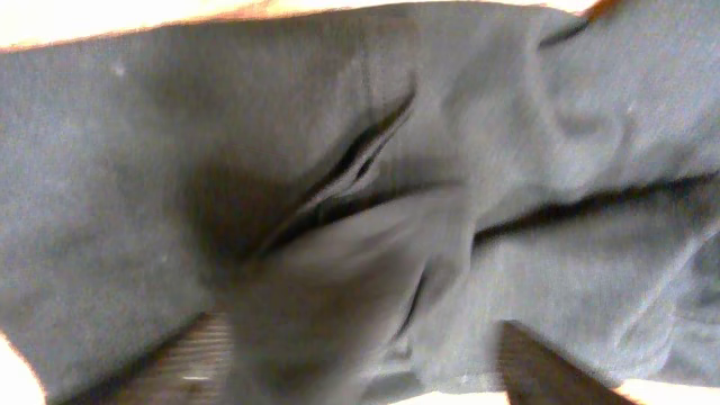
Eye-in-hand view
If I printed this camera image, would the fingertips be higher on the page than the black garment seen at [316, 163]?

No.

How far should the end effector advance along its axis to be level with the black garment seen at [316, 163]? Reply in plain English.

Close to 7.3 cm.

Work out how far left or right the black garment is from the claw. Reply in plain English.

Maybe 1.8 cm left.

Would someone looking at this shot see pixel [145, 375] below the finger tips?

Yes.

